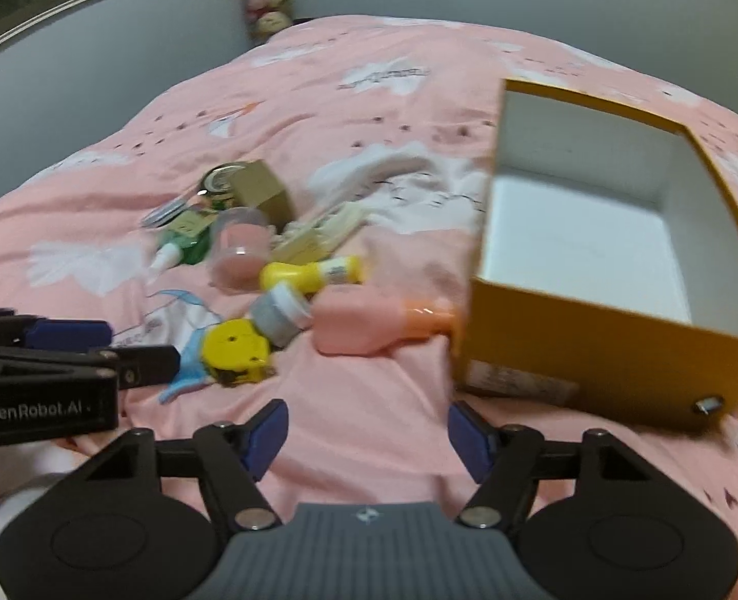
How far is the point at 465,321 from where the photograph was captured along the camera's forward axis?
0.646 feet

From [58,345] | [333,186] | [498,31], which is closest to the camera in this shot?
[58,345]

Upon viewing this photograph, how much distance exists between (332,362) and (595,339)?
6.57 inches

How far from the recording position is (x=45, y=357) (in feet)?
0.320

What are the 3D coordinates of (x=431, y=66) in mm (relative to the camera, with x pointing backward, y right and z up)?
(-590, 110, 417)

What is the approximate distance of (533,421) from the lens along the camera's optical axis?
7.99 inches

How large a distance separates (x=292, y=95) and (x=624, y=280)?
1.958 feet

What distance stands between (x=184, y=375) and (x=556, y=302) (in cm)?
24.3

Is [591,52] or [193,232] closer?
[193,232]

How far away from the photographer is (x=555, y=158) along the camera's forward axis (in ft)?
1.248

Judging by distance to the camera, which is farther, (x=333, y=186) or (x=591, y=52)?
(x=591, y=52)

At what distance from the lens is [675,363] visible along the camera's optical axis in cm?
16.1

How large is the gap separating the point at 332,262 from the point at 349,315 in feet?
0.209

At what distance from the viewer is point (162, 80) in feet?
4.479

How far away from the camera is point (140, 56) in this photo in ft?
3.883

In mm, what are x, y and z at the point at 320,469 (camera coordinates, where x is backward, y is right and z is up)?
(-189, -26, -89)

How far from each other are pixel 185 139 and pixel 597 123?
570 mm

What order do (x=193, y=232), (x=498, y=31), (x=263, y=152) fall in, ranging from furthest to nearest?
1. (x=498, y=31)
2. (x=263, y=152)
3. (x=193, y=232)

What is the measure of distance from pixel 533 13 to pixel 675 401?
6.890ft

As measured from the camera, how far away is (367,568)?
43 mm

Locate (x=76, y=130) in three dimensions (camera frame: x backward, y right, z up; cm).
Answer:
(-103.4, -110.4, 66.0)

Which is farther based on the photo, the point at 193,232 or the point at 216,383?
the point at 193,232

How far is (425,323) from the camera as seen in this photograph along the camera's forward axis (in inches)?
10.17
